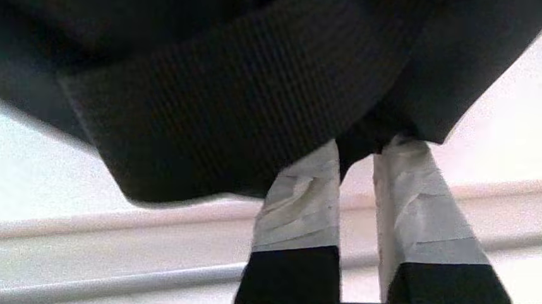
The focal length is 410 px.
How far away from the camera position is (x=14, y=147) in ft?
0.579

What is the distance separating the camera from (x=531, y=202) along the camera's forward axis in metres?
0.205

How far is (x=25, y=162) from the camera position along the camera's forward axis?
0.177 m

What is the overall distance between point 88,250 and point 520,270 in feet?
0.686

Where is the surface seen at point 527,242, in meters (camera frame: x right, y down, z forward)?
(0.135, 0.048, 0.204)

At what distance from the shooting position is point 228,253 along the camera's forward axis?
188mm

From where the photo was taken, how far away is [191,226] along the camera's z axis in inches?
7.34

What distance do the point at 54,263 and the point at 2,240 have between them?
0.87 inches

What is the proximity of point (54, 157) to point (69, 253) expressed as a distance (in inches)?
1.59

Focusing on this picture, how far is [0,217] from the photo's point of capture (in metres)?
0.178

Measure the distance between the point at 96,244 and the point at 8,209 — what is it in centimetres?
3.7

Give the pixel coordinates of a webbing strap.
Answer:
(262,79)

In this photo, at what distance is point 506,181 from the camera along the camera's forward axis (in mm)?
203

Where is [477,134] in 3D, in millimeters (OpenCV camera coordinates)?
(106, -9, 199)

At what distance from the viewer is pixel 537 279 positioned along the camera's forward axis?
20.5 centimetres
